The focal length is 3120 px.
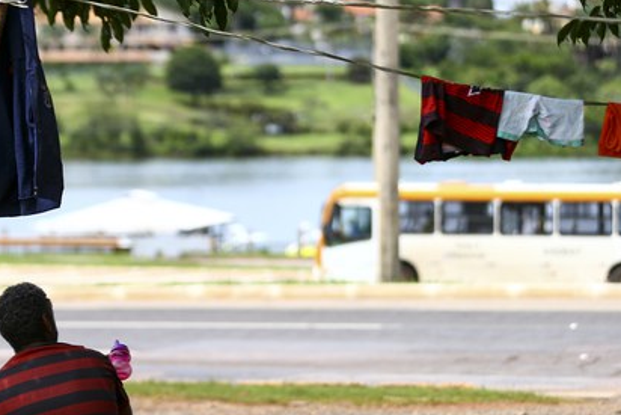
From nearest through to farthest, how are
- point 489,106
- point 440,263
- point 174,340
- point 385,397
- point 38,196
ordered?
point 38,196
point 489,106
point 385,397
point 174,340
point 440,263

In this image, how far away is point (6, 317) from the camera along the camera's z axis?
42.7 ft

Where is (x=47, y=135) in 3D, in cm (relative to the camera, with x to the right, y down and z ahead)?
(-109, -30, 1301)

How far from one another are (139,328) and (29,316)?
2682 cm

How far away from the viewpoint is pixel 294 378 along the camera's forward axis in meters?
30.2

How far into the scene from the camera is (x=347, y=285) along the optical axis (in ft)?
154

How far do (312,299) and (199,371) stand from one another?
14.1 m

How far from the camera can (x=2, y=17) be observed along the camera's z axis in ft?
43.0

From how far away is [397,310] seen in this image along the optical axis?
4212 cm

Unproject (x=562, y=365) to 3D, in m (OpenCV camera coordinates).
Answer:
(2.55, 1.60, 31.46)

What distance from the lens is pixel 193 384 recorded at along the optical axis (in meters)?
28.1

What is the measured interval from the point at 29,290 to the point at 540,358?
790 inches

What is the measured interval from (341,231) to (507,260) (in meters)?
3.28

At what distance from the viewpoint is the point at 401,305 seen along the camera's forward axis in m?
43.5

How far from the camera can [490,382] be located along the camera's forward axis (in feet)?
95.3

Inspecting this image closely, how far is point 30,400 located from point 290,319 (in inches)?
1106

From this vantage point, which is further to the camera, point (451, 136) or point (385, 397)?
point (385, 397)

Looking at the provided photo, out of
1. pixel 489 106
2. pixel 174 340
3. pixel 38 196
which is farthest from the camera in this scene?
pixel 174 340

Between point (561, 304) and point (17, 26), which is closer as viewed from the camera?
point (17, 26)

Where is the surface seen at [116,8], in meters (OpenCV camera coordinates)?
(-0.84, -0.87, 13.62)

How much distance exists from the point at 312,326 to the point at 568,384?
10524 mm

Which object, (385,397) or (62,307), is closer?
(385,397)

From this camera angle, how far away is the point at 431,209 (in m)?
59.6
